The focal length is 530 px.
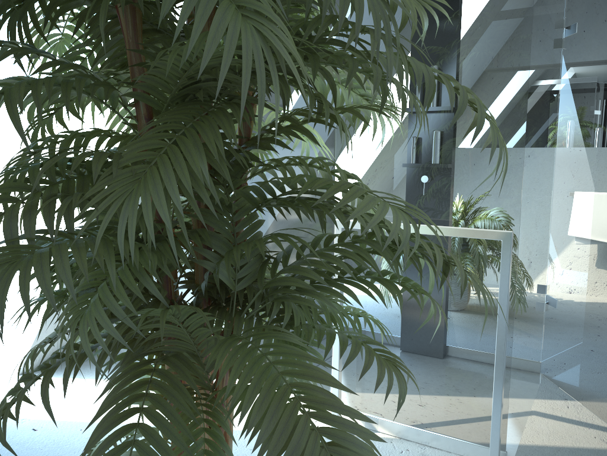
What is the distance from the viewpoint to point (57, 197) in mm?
708

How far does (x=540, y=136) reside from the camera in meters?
2.63

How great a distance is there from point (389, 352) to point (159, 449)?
1.18 feet

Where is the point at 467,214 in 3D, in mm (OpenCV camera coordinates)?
(579, -49, 1857)

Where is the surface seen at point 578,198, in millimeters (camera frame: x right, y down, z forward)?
(1261, -135, 2412)

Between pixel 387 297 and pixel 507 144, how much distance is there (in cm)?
71

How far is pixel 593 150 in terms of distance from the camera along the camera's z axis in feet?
7.55

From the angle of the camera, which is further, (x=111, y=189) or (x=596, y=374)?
(x=596, y=374)

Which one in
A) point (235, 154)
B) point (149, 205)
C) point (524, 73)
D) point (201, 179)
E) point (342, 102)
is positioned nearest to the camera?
point (149, 205)

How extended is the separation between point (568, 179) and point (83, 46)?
2240 mm

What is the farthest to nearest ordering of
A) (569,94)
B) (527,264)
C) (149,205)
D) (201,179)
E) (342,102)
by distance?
(527,264)
(569,94)
(342,102)
(201,179)
(149,205)

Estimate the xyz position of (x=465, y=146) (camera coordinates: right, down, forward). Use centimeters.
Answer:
(57, -28, 184)

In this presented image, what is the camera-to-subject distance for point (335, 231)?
6.52 ft

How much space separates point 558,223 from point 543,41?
35.1 inches

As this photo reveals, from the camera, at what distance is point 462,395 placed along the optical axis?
1.93 metres

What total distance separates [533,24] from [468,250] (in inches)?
55.6

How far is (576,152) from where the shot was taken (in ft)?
7.96

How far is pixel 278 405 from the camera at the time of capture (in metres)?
0.62

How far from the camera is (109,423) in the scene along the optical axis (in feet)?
2.46

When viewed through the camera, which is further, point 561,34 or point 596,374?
point 561,34

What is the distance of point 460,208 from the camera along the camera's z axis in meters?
1.87

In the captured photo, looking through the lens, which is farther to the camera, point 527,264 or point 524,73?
point 527,264

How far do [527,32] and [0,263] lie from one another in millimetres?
1683
